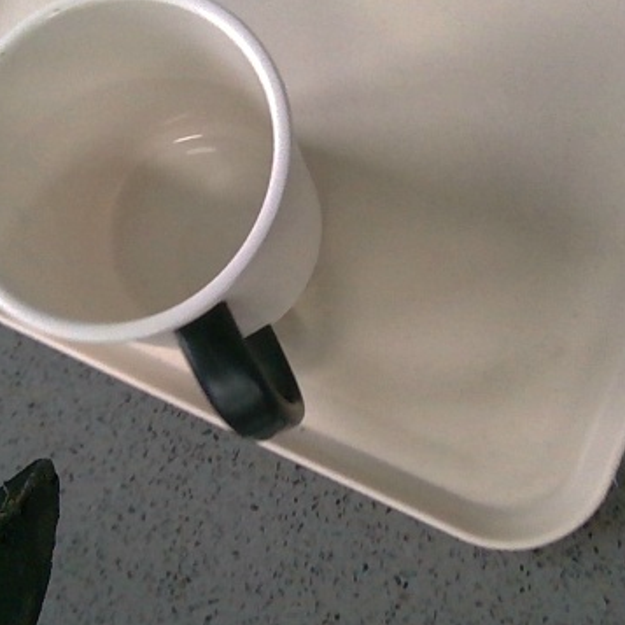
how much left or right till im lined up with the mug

69 mm to the left to line up with the mug.

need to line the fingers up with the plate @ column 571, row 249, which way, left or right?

Going by the photo, right.

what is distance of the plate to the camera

Depth: 239 mm.

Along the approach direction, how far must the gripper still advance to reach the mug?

Roughly 175 mm ahead of the tips.

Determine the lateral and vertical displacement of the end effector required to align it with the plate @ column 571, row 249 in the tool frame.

In gripper coordinates, pointing the fingers straight at the plate @ column 571, row 249 calls for a shift of 88 mm to the right and 27 mm down.

